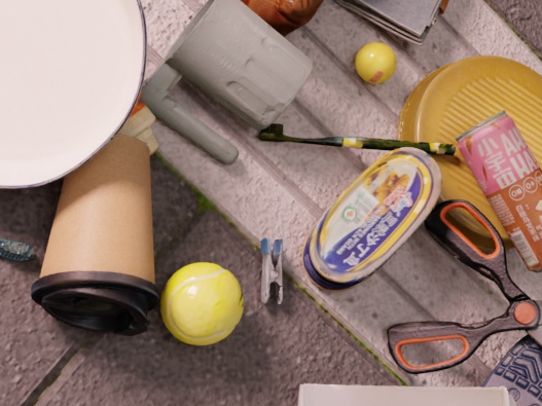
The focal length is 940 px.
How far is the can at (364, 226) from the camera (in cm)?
83.7
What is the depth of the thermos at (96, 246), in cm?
71.7
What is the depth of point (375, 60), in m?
0.89
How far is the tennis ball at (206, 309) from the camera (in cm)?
74.8
